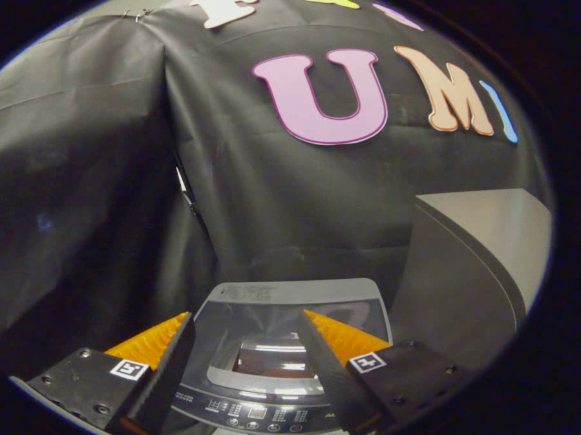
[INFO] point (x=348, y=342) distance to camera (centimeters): 9.4
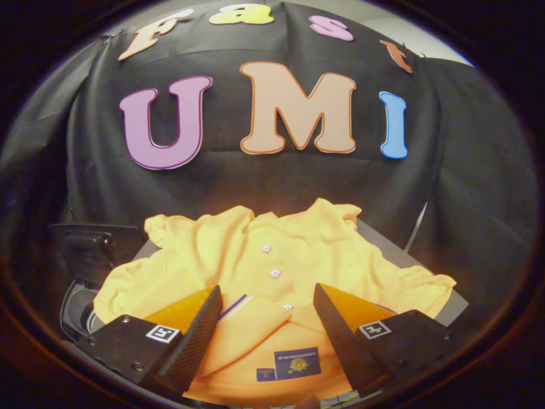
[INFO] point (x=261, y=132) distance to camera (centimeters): 46.5
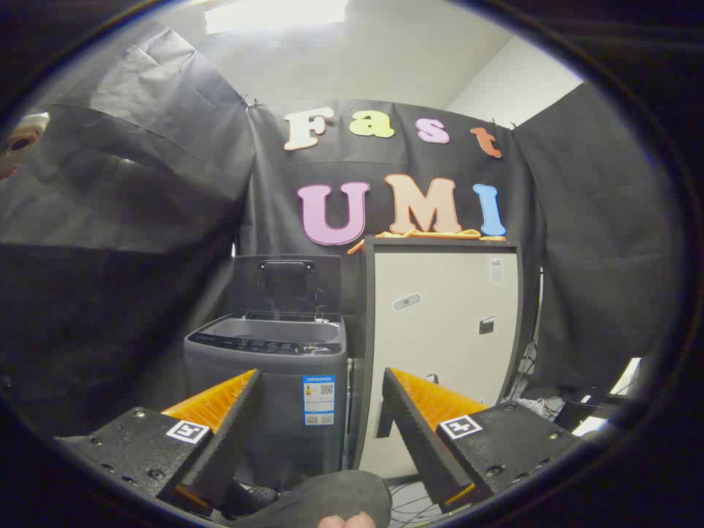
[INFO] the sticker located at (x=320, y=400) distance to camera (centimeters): 42.3
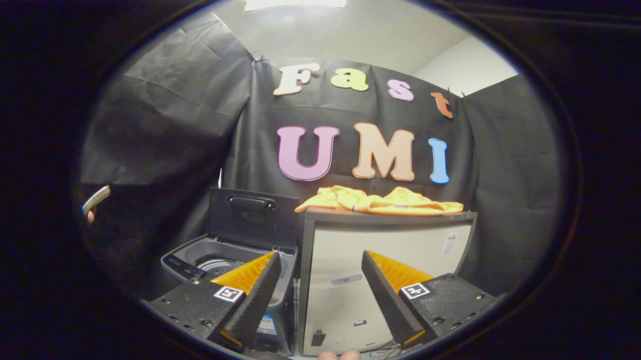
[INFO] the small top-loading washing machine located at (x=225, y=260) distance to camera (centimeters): 47.5
